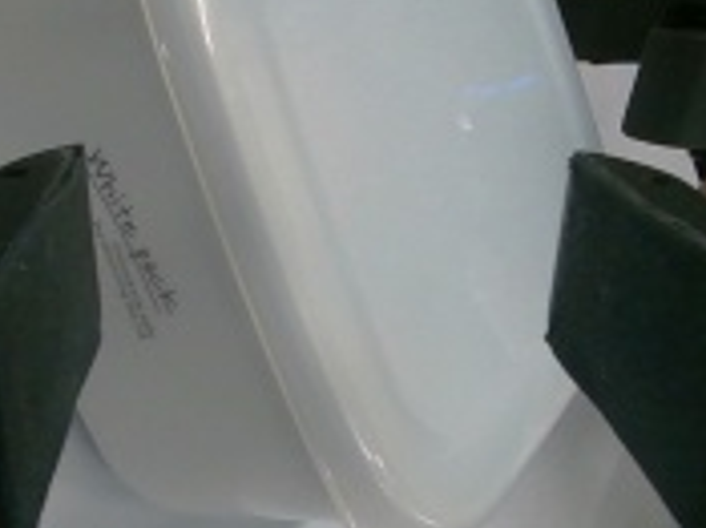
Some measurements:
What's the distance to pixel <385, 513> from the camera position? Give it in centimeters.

about 12.3 cm

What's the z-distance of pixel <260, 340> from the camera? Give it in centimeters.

about 11.8 cm

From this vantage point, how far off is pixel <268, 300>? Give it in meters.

about 0.114 m

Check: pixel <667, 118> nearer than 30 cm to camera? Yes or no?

yes

